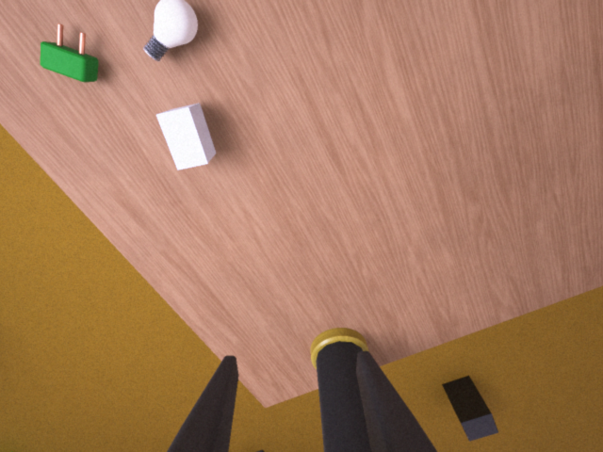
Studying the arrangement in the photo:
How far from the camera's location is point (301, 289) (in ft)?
1.44

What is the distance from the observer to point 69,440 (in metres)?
1.95

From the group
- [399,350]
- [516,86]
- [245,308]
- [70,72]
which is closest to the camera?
[70,72]

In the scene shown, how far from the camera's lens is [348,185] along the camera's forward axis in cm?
37.2

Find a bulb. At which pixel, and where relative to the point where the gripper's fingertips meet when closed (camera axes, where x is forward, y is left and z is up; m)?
(171, 27), offset (0.148, 0.109, 0.221)

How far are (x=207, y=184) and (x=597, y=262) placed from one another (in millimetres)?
539

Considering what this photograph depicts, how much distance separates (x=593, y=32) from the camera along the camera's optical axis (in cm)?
31.1

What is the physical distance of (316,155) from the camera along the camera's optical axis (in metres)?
0.35

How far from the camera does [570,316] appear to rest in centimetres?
163.8

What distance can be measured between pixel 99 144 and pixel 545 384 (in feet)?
8.23

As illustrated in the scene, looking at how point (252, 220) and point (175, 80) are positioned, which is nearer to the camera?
point (175, 80)

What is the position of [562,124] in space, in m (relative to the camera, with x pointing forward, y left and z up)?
(0.351, -0.290, 0.113)

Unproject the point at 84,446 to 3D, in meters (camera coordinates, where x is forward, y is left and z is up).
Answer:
(1.986, 1.406, -1.428)

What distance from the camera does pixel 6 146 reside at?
1124 mm

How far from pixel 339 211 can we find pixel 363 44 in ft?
0.59

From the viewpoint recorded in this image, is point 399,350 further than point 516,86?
Yes

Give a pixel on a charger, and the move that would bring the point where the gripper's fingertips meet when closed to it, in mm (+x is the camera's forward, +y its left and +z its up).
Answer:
(69, 58), offset (163, 209, 203)

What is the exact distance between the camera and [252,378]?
0.52 m

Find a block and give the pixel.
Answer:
(187, 136)

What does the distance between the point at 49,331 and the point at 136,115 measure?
175.1 cm
